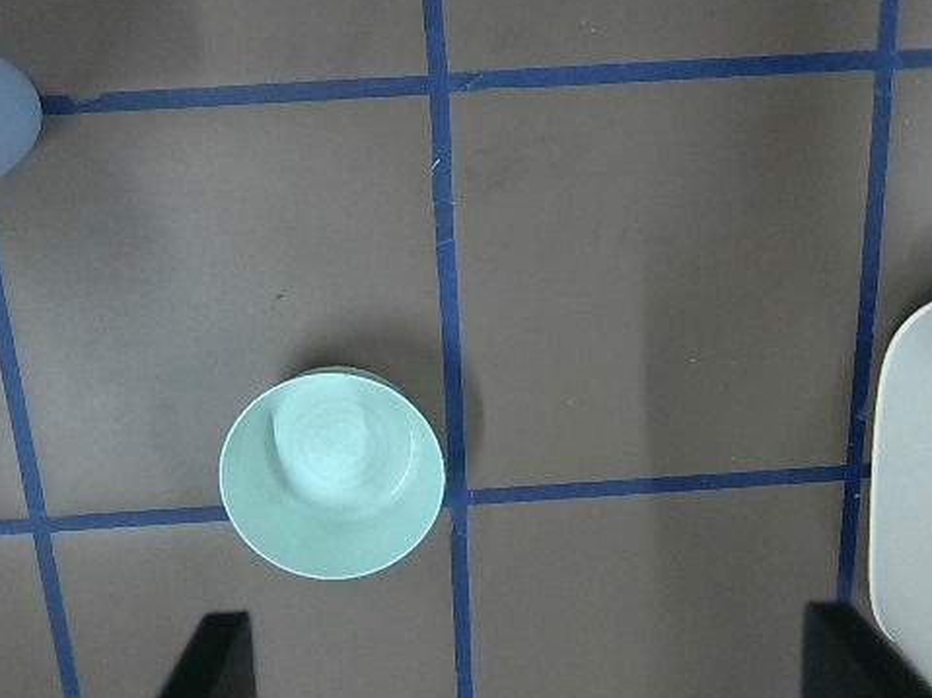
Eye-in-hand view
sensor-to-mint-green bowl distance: 52 centimeters
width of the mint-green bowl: 12 centimeters
